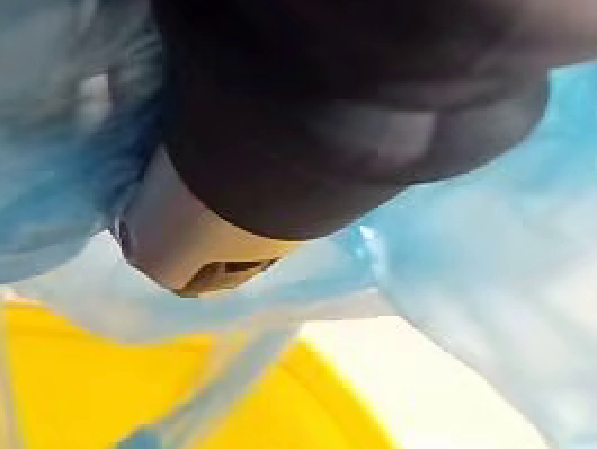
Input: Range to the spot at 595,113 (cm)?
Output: 13.3 centimetres
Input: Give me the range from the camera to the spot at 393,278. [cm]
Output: 13.5 centimetres
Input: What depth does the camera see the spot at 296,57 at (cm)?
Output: 7.0 centimetres
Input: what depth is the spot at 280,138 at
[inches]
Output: 3.0 inches
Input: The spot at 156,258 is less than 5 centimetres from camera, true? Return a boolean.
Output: false
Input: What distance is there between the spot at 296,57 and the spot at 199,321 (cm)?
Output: 8.8 centimetres
